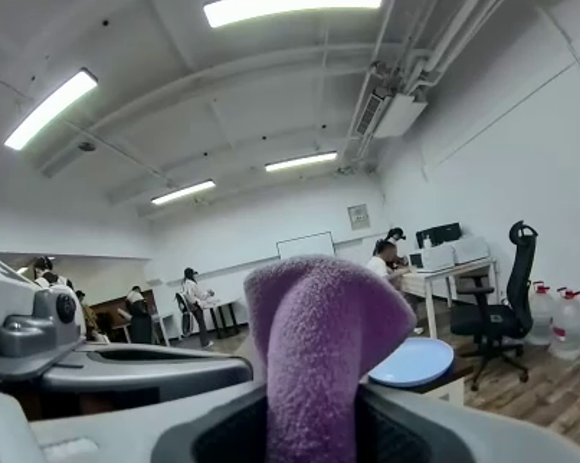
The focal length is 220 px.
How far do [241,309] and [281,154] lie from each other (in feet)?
11.639

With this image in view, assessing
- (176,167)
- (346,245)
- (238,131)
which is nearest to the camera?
(238,131)

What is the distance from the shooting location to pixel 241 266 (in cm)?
505.8

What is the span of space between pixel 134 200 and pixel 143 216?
0.847 metres

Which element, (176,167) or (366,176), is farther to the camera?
(366,176)

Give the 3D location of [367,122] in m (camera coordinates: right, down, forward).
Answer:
(1.154, -1.717, 3.203)

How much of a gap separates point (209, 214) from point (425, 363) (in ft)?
18.089

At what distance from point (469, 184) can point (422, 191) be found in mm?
1175

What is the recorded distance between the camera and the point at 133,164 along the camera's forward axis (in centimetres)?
372.5

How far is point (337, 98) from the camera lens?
3.320 metres

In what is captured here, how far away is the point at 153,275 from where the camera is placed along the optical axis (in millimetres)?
5145

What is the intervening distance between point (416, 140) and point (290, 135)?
2.280m

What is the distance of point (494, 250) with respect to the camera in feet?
6.642

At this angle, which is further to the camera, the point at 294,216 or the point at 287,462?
the point at 294,216

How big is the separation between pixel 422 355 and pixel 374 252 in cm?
252.1

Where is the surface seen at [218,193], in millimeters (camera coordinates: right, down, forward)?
(-1732, -948, 5297)

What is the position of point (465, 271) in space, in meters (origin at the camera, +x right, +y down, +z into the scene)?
(1.937, 0.359, 1.956)

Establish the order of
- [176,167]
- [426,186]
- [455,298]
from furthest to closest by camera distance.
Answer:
[176,167]
[426,186]
[455,298]

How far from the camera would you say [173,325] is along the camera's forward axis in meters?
4.744

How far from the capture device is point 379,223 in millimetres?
5158

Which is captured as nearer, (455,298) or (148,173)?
(455,298)

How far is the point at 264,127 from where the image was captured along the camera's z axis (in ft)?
12.449

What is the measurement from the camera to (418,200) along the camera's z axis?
3698mm
